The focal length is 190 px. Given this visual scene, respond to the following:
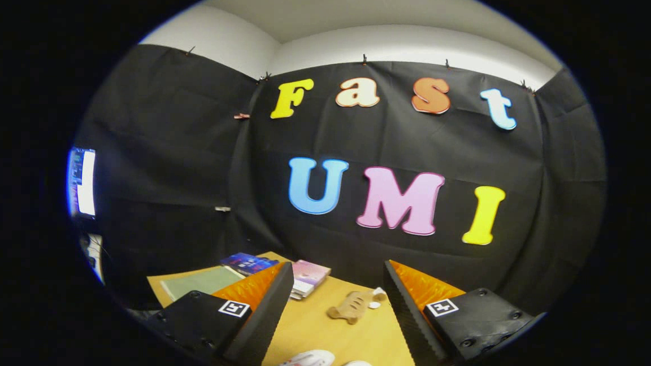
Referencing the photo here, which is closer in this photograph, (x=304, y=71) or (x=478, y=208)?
(x=478, y=208)

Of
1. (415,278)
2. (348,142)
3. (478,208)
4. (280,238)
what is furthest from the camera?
(280,238)

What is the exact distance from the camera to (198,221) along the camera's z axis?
103.7 centimetres

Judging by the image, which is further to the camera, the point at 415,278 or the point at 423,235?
the point at 423,235

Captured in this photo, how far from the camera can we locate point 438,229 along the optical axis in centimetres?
70.2

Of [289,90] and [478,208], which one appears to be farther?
[289,90]

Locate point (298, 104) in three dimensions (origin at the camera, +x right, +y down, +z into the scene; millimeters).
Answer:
(-192, -610, 1146)

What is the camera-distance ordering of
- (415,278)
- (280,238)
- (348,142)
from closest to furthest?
1. (415,278)
2. (348,142)
3. (280,238)

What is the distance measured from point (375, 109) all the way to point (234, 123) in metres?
1.063

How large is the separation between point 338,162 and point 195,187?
96.4 cm

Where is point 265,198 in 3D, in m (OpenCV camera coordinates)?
(-0.397, 0.115, 1.186)

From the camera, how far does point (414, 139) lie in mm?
791

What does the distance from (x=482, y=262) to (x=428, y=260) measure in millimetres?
307

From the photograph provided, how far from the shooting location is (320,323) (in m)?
0.447

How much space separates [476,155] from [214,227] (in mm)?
1687

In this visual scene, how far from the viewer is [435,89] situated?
2.508ft

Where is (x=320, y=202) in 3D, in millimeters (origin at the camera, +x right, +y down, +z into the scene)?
(-26, 118, 978)

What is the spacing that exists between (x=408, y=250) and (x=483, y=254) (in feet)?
1.317

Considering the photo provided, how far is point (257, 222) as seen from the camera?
1.211 m

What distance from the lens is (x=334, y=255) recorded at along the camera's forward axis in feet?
3.002

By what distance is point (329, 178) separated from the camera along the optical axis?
3.168 feet

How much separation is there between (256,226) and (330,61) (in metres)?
1.488

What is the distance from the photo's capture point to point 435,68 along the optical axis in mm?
755
